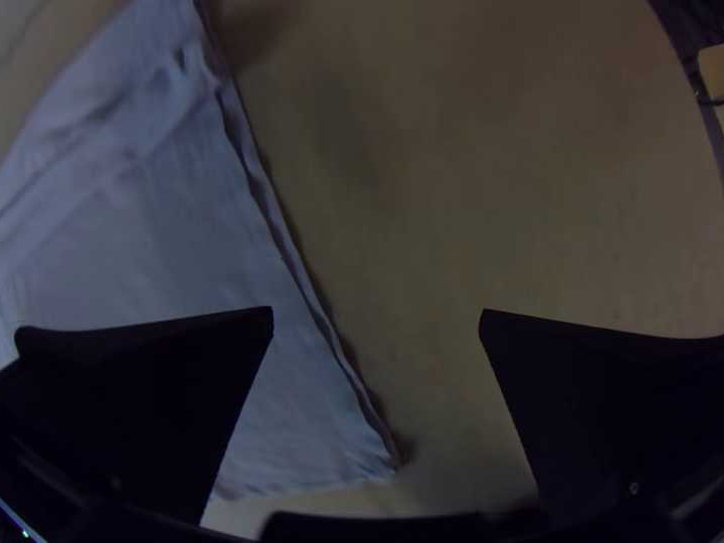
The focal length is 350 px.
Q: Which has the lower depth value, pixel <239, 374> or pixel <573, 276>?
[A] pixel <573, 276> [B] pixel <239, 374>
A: B
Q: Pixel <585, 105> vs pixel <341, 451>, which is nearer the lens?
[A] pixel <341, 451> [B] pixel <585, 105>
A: B
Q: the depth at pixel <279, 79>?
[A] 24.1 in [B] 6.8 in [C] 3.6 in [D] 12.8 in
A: B
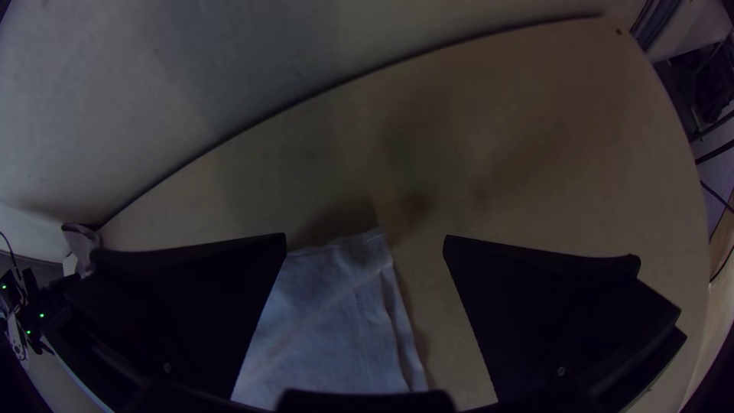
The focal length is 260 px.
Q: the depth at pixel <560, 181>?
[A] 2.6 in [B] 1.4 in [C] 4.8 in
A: C
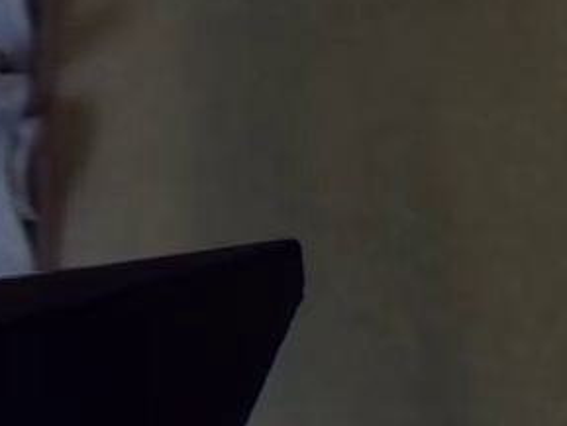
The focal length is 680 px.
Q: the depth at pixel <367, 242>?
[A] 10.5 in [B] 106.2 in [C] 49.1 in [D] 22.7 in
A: A
